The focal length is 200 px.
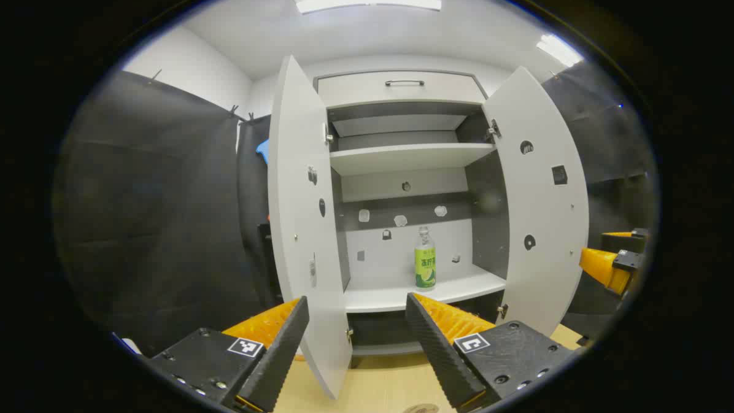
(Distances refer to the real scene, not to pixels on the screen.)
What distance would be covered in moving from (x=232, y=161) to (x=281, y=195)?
3.115 ft

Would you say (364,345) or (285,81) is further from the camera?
(364,345)

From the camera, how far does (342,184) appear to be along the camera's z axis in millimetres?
711

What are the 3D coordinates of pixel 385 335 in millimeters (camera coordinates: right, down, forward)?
(66, 482, 512)

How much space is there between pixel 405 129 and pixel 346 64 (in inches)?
57.63

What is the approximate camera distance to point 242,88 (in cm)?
121.0

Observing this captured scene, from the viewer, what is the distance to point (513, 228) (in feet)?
1.31

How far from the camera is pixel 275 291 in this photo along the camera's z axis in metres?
0.92

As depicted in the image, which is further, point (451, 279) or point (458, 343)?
point (451, 279)

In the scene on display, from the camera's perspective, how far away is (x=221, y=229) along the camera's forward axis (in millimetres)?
745

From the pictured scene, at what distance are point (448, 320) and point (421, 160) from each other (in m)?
0.56

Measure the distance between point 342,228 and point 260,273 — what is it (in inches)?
26.62

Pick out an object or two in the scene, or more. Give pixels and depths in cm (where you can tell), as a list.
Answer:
- desk [370, 392]
- bottle [425, 259]: 50.9 cm
- small round coaster [420, 412]
- big white cabinet [407, 189]: 70.2 cm

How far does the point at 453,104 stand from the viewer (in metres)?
0.46

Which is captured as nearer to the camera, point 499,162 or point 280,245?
point 280,245

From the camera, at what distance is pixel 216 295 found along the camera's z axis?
61.1 centimetres

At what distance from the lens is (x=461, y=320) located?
0.295 feet

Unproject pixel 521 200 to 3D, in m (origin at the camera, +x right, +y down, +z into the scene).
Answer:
(0.368, -0.019, 0.359)
